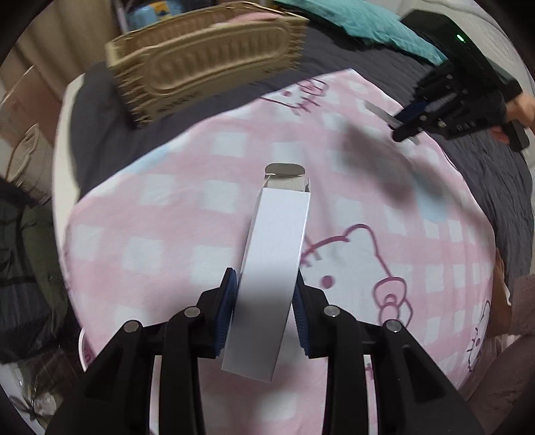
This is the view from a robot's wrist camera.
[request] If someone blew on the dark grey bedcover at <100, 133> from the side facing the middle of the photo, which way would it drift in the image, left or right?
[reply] Left
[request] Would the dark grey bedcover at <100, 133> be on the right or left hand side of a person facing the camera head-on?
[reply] Right
